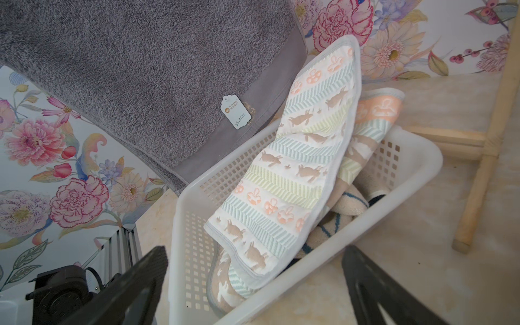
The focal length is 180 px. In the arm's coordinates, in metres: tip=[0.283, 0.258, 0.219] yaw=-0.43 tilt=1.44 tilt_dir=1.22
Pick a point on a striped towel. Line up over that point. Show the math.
Striped towel: pixel (295, 157)
Going straight down, the gripper lands: below the picture
Offset right in the picture ~ 0.022 m
Offset up in the picture ~ 0.188 m
Picture right, in the arm's axes = (cos(yaw), sin(yaw)) = (cos(-0.43), sin(-0.43)) = (0.909, -0.417)
Picture up, in the arm's axes = (-sin(yaw), cos(yaw)) = (0.417, 0.909)
Move = offset right * picture right + offset up * picture up = 0.022 * (0.909, -0.417) + 0.188 * (0.417, 0.909) = (0.098, 0.162) m
Target = tip + move = (0.283, 0.258) + (0.098, 0.162) = (0.381, 0.420) m
Distance to move = sqrt(0.098**2 + 0.162**2) = 0.189 m
Lined up to begin with (within 0.02 m)? 0.189 >= 0.02, so no
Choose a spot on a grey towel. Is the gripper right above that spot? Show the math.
Grey towel: pixel (141, 56)
Going straight down, the gripper lands: below the picture
Offset right in the picture ~ -0.145 m
Offset up in the picture ~ 0.280 m
Picture right, in the arm's axes = (cos(yaw), sin(yaw)) = (cos(-0.43), sin(-0.43)) = (0.909, -0.417)
Picture up, in the arm's axes = (-sin(yaw), cos(yaw)) = (0.417, 0.909)
Move = offset right * picture right + offset up * picture up = -0.145 * (0.909, -0.417) + 0.280 * (0.417, 0.909) = (-0.015, 0.315) m
Target = tip + move = (0.283, 0.258) + (-0.015, 0.315) = (0.268, 0.573) m
Distance to move = sqrt((-0.015)**2 + 0.315**2) = 0.315 m
Lined up (within 0.02 m)? 0.315 >= 0.02, so no
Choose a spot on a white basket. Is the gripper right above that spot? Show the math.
White basket: pixel (180, 225)
Going straight down, the gripper lands: below the picture
Offset right in the picture ~ -0.200 m
Offset up in the picture ~ 0.144 m
Picture right, in the arm's axes = (cos(yaw), sin(yaw)) = (cos(-0.43), sin(-0.43)) = (0.909, -0.417)
Picture up, in the arm's axes = (-sin(yaw), cos(yaw)) = (0.417, 0.909)
Move = offset right * picture right + offset up * picture up = -0.200 * (0.909, -0.417) + 0.144 * (0.417, 0.909) = (-0.122, 0.214) m
Target = tip + move = (0.283, 0.258) + (-0.122, 0.214) = (0.161, 0.472) m
Distance to move = sqrt((-0.122)**2 + 0.214**2) = 0.246 m
Lined up (within 0.02 m)? 0.246 >= 0.02, so no
